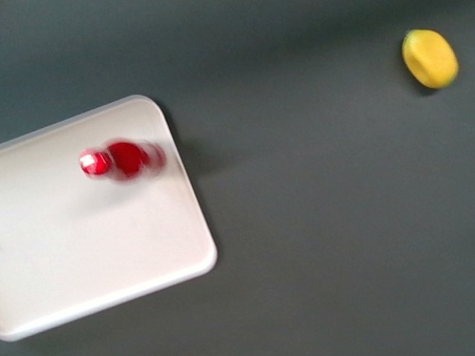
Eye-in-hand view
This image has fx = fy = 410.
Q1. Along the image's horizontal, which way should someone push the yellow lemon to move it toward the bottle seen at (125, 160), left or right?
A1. left

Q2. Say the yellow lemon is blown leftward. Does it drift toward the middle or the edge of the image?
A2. the middle

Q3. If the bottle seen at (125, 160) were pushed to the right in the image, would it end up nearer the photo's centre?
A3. yes

